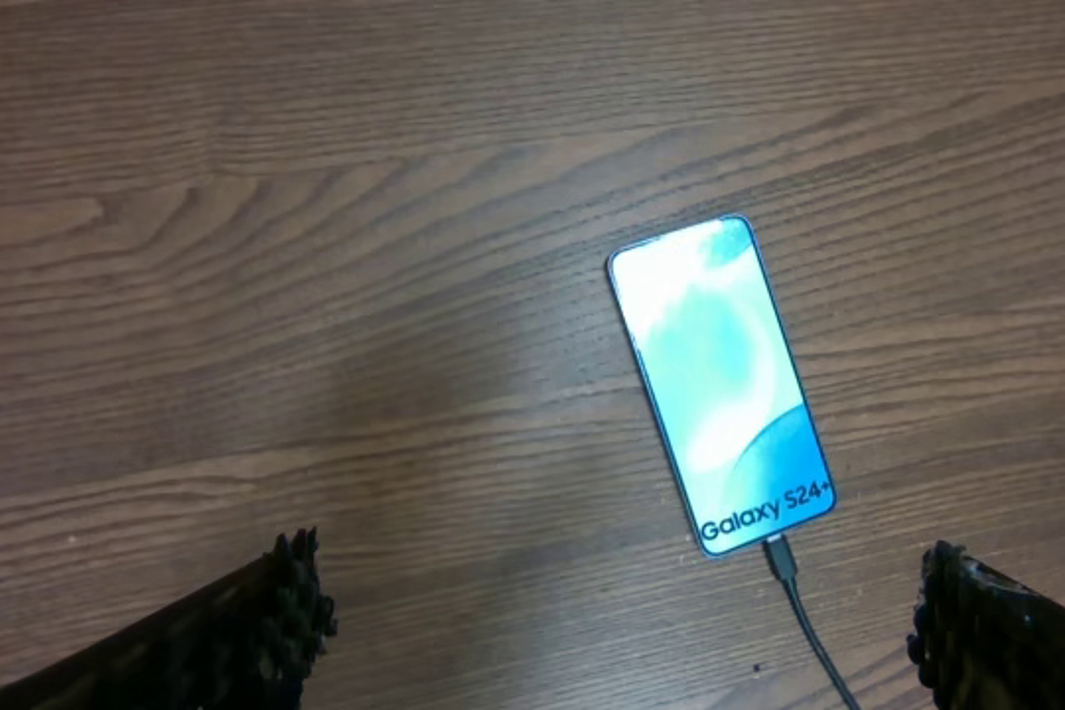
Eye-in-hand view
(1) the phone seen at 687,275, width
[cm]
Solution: 7.3
